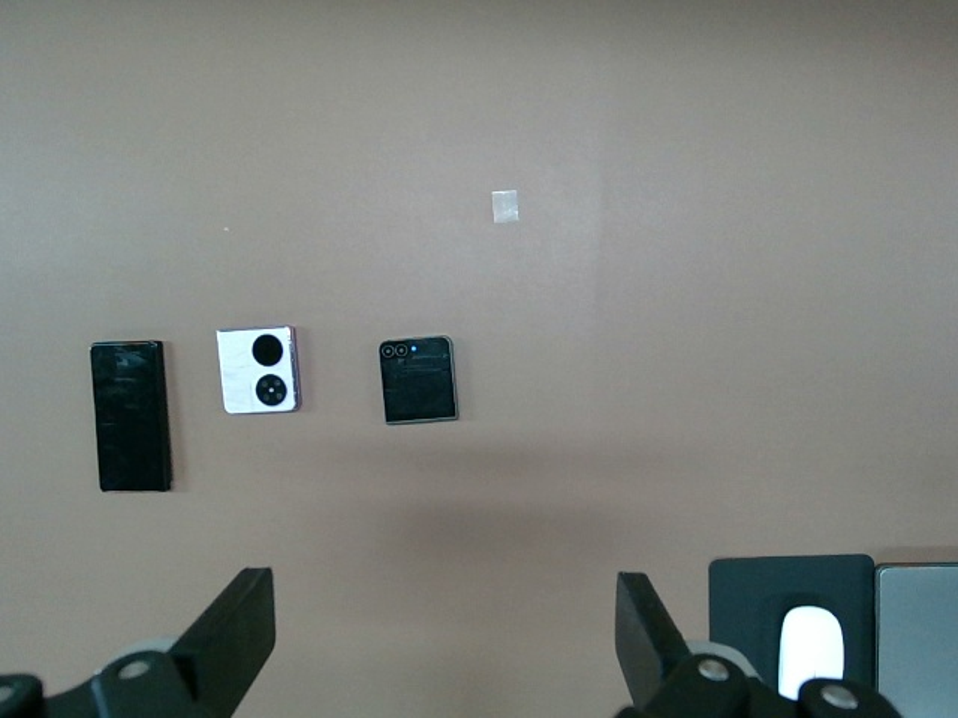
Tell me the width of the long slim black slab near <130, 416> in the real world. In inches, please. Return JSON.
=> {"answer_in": 3.0}
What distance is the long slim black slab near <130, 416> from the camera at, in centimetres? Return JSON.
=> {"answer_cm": 59.4}
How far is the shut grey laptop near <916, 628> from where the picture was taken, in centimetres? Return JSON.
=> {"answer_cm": 56.7}
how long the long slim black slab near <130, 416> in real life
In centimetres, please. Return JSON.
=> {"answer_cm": 15.6}
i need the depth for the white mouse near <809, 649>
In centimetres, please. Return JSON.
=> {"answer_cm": 56.9}
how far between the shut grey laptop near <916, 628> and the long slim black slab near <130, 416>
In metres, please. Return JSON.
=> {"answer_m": 0.817}
